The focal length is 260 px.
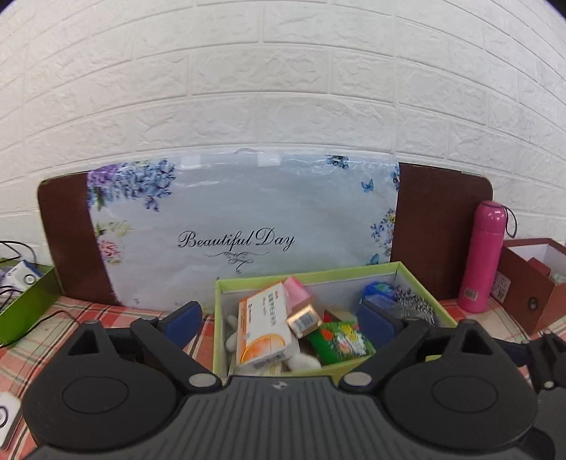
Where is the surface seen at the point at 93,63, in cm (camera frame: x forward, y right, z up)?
(27.6, -30.6, 28.9)

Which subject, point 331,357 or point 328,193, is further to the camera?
point 328,193

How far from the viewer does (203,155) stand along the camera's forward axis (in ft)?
1.11

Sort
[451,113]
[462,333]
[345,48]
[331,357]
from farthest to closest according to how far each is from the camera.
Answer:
[451,113]
[345,48]
[331,357]
[462,333]

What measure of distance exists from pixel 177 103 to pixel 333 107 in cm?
22.1

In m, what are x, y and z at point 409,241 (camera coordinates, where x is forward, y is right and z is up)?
(0.384, 0.207, -0.004)

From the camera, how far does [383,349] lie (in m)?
0.07

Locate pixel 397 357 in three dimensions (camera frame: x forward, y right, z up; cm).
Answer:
(6.9, 3.6, -3.6)

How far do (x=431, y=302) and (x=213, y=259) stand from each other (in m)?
0.32

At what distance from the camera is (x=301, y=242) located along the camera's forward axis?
1.245 feet

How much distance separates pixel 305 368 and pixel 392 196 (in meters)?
0.27

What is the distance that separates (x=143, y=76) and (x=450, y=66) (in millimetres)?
482

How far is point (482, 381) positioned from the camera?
0.05 m

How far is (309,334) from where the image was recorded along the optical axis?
0.887 ft

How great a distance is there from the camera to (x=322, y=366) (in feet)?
0.80

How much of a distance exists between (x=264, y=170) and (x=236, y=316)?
209 millimetres

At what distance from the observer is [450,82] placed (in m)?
0.30

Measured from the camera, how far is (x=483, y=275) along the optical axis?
34.8cm

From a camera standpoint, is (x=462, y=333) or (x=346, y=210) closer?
(x=462, y=333)

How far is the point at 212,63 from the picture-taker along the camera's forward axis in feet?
0.98

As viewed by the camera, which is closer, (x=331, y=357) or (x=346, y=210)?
(x=331, y=357)

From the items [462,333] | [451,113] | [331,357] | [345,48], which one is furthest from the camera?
[451,113]

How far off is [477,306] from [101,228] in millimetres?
663
